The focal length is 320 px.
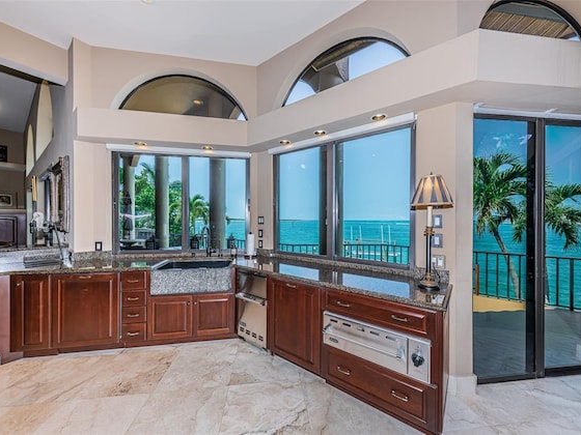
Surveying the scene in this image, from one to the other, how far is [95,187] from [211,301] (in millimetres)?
2015

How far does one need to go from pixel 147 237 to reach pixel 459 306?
12.3 ft

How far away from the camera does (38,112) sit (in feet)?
18.9

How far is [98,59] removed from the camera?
3.85 meters

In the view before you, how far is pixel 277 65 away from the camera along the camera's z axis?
157 inches

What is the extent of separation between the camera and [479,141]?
2.72 metres

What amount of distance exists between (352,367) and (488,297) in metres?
1.40

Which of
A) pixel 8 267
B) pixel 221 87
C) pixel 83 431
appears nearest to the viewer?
pixel 83 431

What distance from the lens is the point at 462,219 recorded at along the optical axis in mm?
2498

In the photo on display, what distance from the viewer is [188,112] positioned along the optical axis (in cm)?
422

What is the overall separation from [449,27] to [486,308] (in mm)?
2333

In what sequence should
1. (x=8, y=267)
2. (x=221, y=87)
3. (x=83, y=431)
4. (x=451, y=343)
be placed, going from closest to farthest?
(x=83, y=431)
(x=451, y=343)
(x=8, y=267)
(x=221, y=87)

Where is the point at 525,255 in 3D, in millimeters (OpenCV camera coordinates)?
(2084, 336, 2765)

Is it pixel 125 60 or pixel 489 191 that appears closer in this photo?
pixel 489 191

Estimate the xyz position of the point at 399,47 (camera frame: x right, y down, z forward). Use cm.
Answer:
(99, -155, 285)

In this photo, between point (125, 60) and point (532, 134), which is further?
point (125, 60)

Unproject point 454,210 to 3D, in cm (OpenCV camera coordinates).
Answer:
(130, -5, 248)

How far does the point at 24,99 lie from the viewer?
20.3 ft

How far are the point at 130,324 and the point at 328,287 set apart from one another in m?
2.28

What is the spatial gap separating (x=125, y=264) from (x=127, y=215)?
34.1 inches

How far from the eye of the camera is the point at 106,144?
3.95m

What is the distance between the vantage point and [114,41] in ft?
12.2

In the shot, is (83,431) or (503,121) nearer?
(83,431)
